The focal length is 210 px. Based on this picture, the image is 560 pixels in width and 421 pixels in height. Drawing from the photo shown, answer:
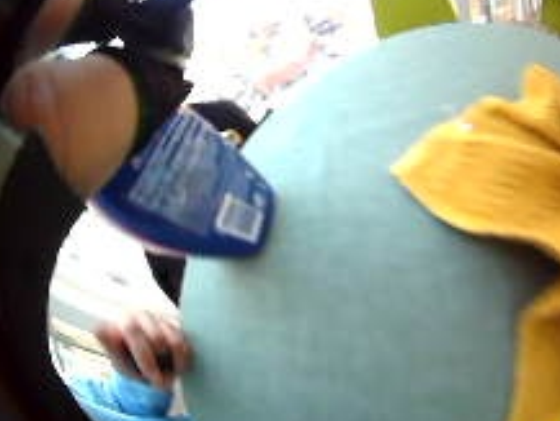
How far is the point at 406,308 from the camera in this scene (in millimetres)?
99

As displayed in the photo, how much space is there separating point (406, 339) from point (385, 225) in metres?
0.079

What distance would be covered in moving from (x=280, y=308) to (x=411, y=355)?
0.345 feet

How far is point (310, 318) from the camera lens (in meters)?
0.139

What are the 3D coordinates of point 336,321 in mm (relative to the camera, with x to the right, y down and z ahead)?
(35, 75, 125)

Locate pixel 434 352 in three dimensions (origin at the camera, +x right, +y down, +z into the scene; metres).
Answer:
(0.076, 0.079, 0.074)

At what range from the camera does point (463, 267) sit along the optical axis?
86mm

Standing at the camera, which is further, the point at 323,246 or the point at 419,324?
the point at 323,246

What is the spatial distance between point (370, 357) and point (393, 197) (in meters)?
0.114

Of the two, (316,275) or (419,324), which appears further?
(316,275)

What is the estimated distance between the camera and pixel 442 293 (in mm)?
88

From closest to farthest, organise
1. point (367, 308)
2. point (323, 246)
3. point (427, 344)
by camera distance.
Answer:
point (427, 344)
point (367, 308)
point (323, 246)

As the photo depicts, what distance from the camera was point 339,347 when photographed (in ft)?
0.374

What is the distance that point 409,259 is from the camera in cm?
11.2

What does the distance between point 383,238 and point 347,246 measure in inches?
1.10

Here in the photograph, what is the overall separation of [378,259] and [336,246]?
0.118 ft

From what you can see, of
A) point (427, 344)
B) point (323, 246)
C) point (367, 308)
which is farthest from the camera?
point (323, 246)

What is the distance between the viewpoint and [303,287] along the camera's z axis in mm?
158

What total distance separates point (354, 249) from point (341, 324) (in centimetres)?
5.4

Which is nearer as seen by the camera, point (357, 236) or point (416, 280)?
point (416, 280)

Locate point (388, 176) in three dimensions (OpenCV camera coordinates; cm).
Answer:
(8.8, -2.7, 15.6)

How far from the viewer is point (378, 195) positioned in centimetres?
15.4

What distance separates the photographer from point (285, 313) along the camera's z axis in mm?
157
